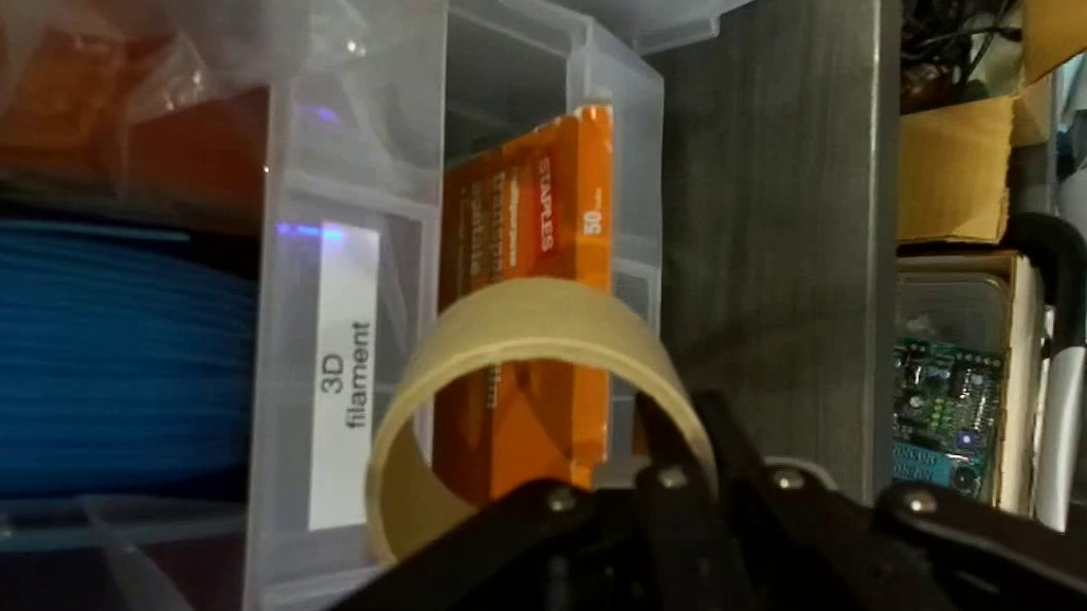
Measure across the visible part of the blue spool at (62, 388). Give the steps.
Physical size ~ 6.8 cm
Opposite edges: (62, 220), (62, 496)
Apparent size = 496 - 220 = 276 px
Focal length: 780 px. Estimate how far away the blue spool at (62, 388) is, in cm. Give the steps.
Depth = focal length * physical size / apparent size = 780 * 6.8 / 276 = 19.2 cm
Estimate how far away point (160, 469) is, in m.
0.208
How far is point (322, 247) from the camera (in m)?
0.200
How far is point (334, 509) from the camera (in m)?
0.198
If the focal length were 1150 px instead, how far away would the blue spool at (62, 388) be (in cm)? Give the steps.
Depth = focal length * physical size / apparent size = 1150 * 6.8 / 276 = 28.3 cm
